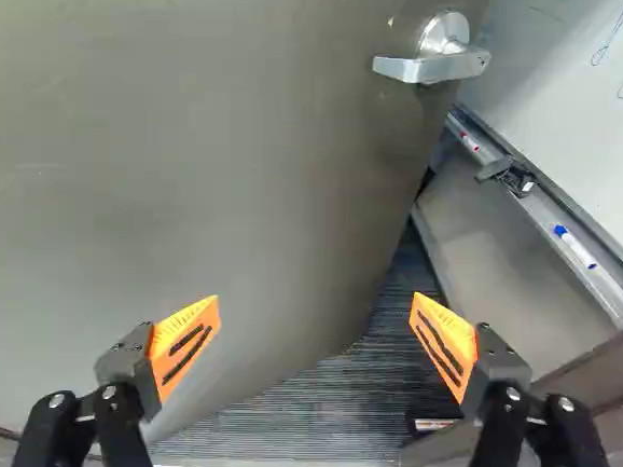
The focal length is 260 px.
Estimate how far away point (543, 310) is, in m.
0.79
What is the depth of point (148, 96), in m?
0.24
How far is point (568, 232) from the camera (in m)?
0.57
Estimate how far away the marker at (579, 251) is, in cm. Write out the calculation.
Real size ≈ 11.8 cm
Endpoints: (555, 225), (595, 268)
Size in the image = sqrt((595 - 555)^2 + (268 - 225)^2) = 59 px
Depth = focal length * real size / size in the image = 260 * 11.8 / 59 = 52.0 cm
